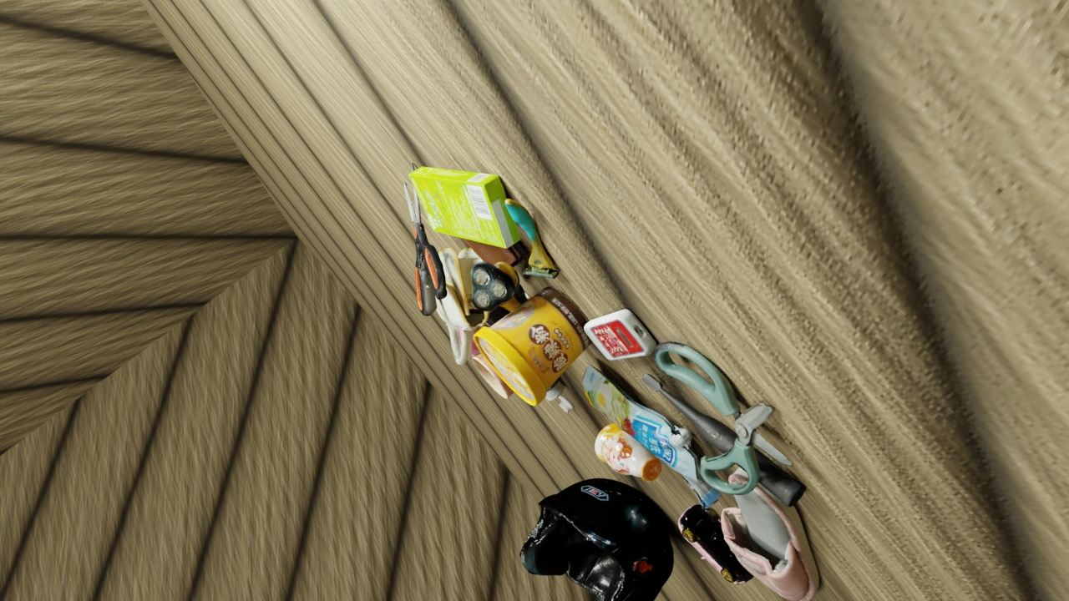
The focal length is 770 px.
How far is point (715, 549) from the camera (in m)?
1.040
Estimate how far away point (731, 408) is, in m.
0.757
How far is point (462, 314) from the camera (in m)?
1.112
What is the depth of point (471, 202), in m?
0.908
